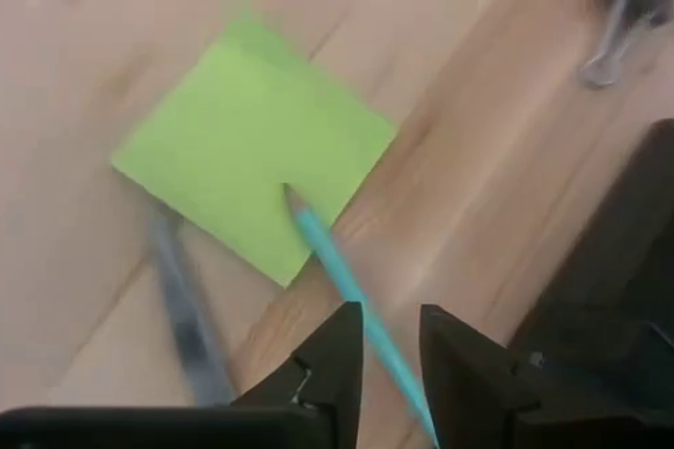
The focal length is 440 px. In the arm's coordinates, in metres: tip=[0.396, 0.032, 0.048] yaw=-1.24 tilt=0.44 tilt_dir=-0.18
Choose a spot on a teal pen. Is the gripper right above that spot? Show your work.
Teal pen: at (349, 291)
Spot straight below the gripper: (343, 296)
Gap right in the image ≈ 0.002 m
Gap up in the image ≈ 0.003 m
Image right, in the arm's axes = (cos(yaw), sin(yaw)) = (cos(-1.24), sin(-1.24)) = (0.325, -0.946)
Image up, in the arm's axes = (-sin(yaw), cos(yaw)) = (0.946, 0.325)
Move = gap right × image right + gap up × image up = 0.002 × (0.325, -0.946) + 0.003 × (0.946, 0.325) = (0.003, -0.001) m
Goal = tip + move = (0.396, 0.032) + (0.003, -0.001) = (0.399, 0.031) m
Distance to move = √(0.003² + (-0.001)²) = 0.003 m
Lined up (within 0.02 m)? 0.003 < 0.02, so yes
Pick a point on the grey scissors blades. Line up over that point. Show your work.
Grey scissors blades: at (180, 323)
Spot straight below the gripper: (343, 296)
Gap right in the image ≈ -0.059 m
Gap up in the image ≈ -0.008 m
Image right, in the arm's axes = (cos(yaw), sin(yaw)) = (cos(-1.24), sin(-1.24)) = (0.325, -0.946)
Image up, in the arm's axes = (-sin(yaw), cos(yaw)) = (0.946, 0.325)
Move = gap right × image right + gap up × image up = -0.059 × (0.325, -0.946) + (-0.008) × (0.946, 0.325) = (-0.027, 0.053) m
Goal = tip + move = (0.396, 0.032) + (-0.027, 0.053) = (0.369, 0.085) m
Distance to move = √((-0.027)² + 0.053²) = 0.059 m
Lined up to begin with (within 0.02 m)? 0.059 ≥ 0.02, so no
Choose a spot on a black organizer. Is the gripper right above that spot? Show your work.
Black organizer: at (671, 269)
Spot straight below the gripper: (343, 296)
Gap right in the image ≈ 0.157 m
Gap up in the image ≈ 0.010 m
Image right, in the arm's axes = (cos(yaw), sin(yaw)) = (cos(-1.24), sin(-1.24)) = (0.325, -0.946)
Image up, in the arm's axes = (-sin(yaw), cos(yaw)) = (0.946, 0.325)
Move = gap right × image right + gap up × image up = 0.157 × (0.325, -0.946) + 0.010 × (0.946, 0.325) = (0.060, -0.145) m
Goal = tip + move = (0.396, 0.032) + (0.060, -0.145) = (0.456, -0.113) m
Distance to move = √(0.060² + (-0.145)²) = 0.157 m
Lined up (within 0.02 m)? 0.157 ≥ 0.02, so no
